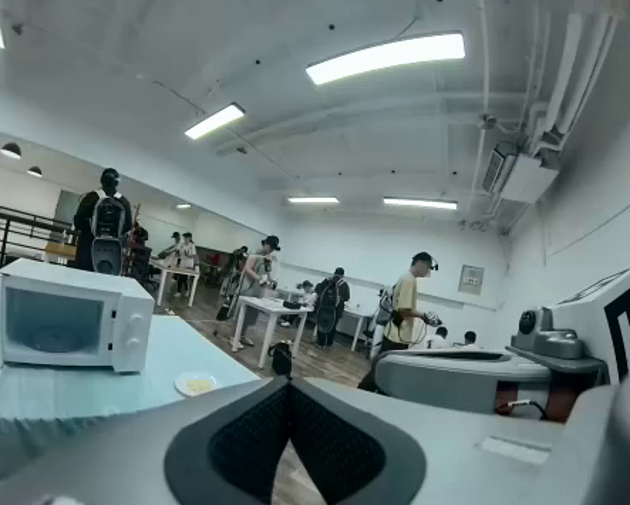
does the spot at (103, 279) sit closer to the lens than the spot at (398, 403) does
[a] Yes
[b] No
b

please estimate depth for the spot at (172, 268)
[a] 3.45 meters
[b] 1.13 meters
[c] 1.98 meters
[d] 6.02 meters
a

Tell me how far into the scene the spot at (269, 363) sits, measured from the camera.
[a] 2.36 meters
[b] 0.87 meters
[c] 1.43 meters
a

For this image, determine the depth of the spot at (296, 394).
[a] 0.09 meters
[b] 0.06 meters
a

